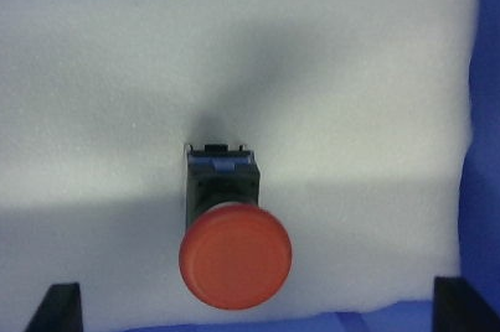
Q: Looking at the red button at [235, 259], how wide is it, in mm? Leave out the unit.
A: 37
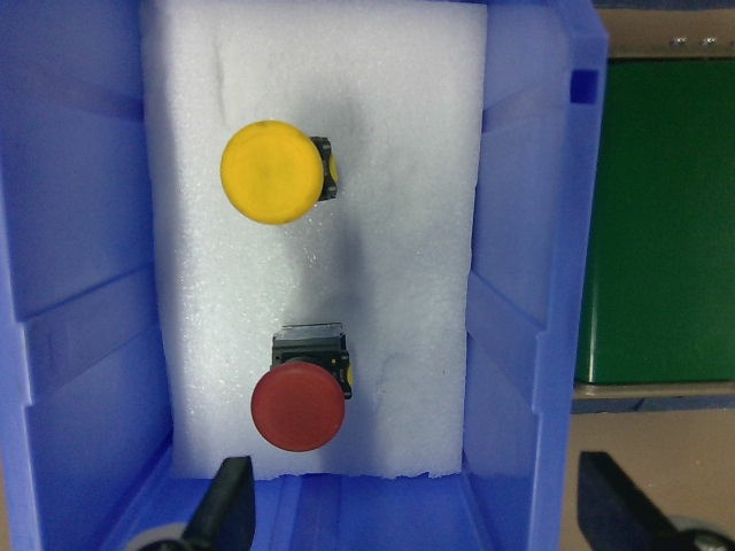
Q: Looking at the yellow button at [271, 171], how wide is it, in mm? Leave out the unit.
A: 38
